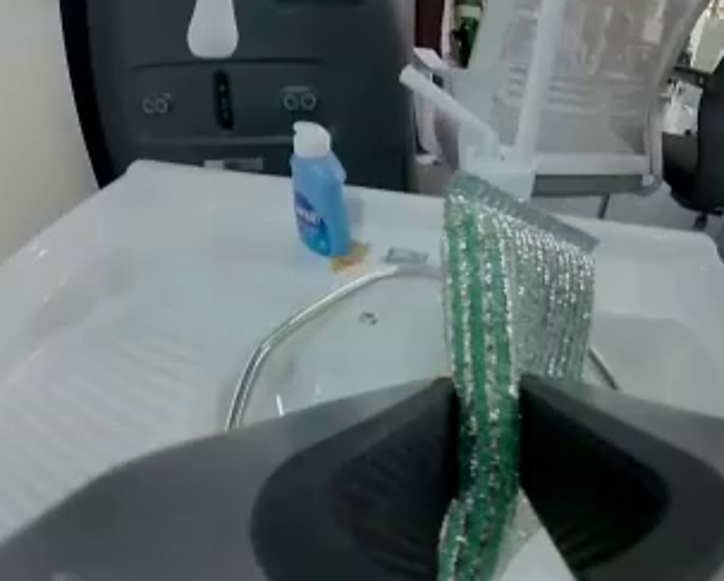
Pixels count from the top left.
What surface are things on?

A glossy white sink-like surface

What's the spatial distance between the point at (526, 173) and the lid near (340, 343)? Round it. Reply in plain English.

About 21 cm, straight-line.

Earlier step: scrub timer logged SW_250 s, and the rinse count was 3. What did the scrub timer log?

The scrub timer logged SW_250 s.

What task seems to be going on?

Cleaning a glass lid

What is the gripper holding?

A green and silver scrubbing pad

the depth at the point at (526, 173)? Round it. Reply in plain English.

I'd say 22 cm.

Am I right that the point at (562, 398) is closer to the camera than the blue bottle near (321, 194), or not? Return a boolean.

true

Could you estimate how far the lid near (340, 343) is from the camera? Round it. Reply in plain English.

The depth is 32 cm.

